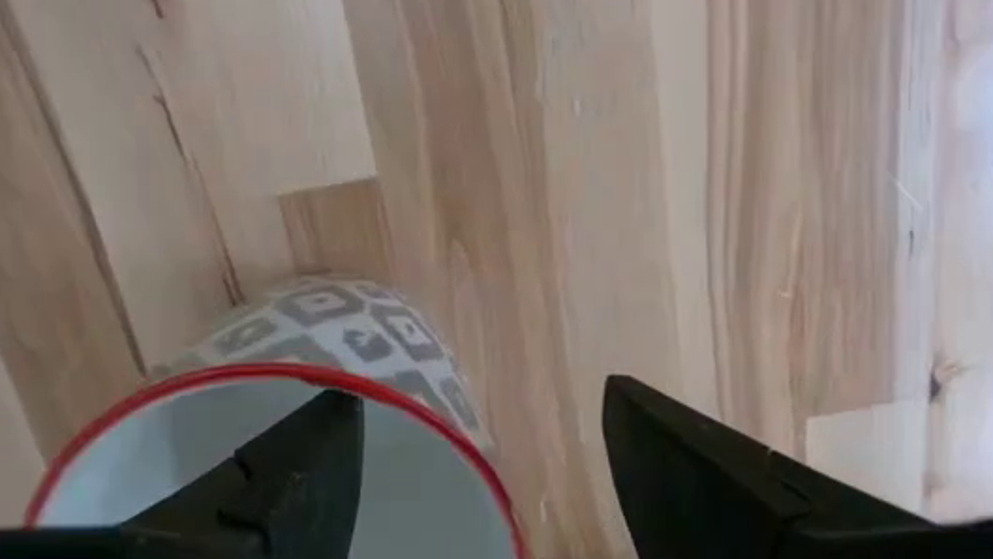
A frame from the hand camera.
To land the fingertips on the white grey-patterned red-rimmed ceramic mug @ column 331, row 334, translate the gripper 30 millimeters left, 8 millimeters up and 13 millimeters forward.
